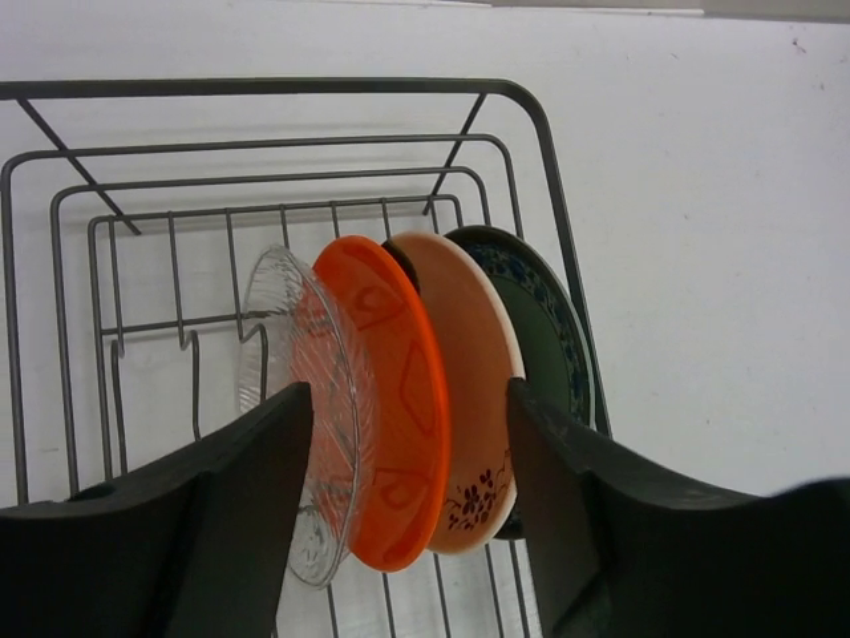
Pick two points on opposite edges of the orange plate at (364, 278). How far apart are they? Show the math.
Actual size ~ 13.0 cm
Edge pixels: (368, 240), (412, 561)
Apparent size = sqrt((412 - 368)**2 + (561 - 240)**2) = 324 px
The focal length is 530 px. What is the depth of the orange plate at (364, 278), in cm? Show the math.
Depth = focal length * actual size / apparent size = 530 * 13.0 / 324 = 21.3 cm
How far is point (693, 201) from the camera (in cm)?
40.2
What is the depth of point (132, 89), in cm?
20.8
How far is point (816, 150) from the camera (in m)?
0.441
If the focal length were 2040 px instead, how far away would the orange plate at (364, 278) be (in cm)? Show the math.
Depth = focal length * actual size / apparent size = 2040 * 13.0 / 324 = 81.9 cm
